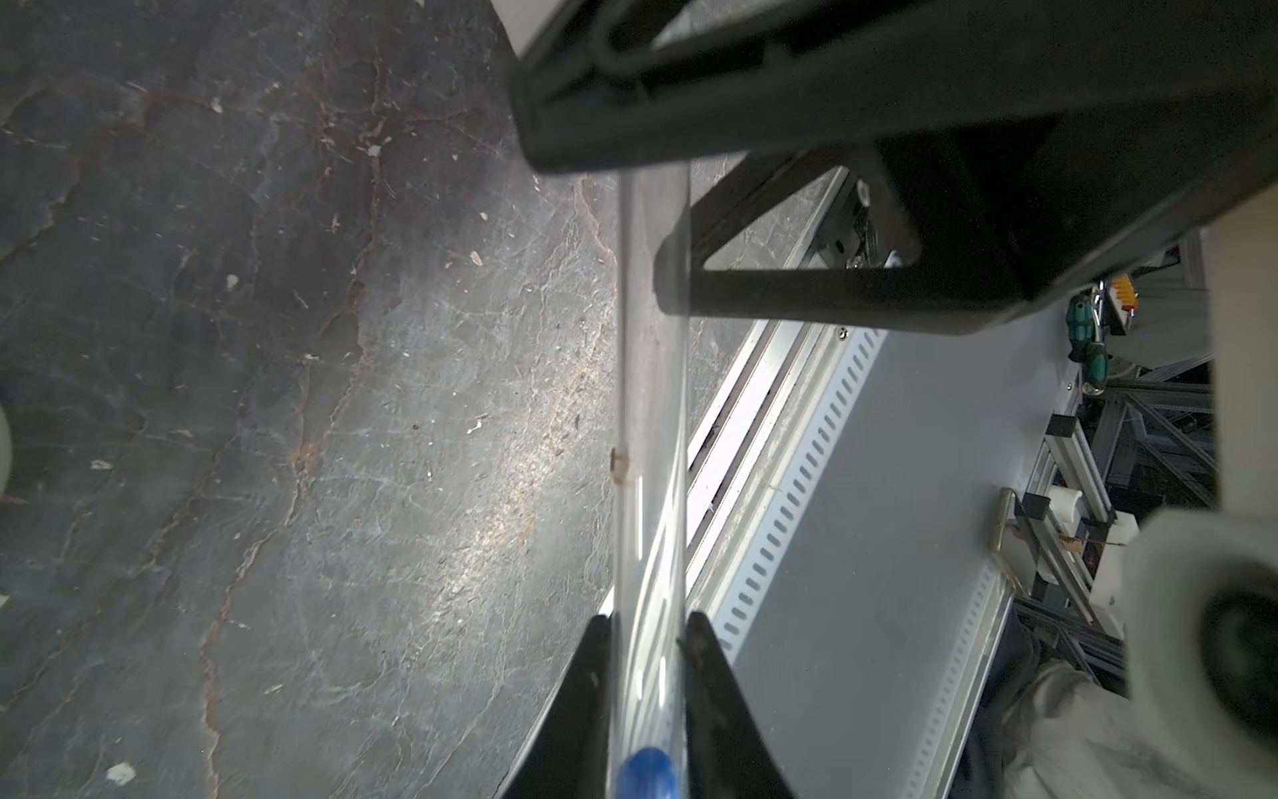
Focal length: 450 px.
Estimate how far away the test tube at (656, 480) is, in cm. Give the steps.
Physical size ≈ 1.5 cm
Endpoints: (612, 480), (685, 481)
Size in the image = √((685 − 612)² + (481 − 480)²) = 73 px
Distance from the camera = focal length × physical size ÷ size in the image = 450 × 1.5 ÷ 73 = 9.2 cm
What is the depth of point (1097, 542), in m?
0.618
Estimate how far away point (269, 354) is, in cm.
17.3
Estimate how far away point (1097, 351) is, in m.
0.582
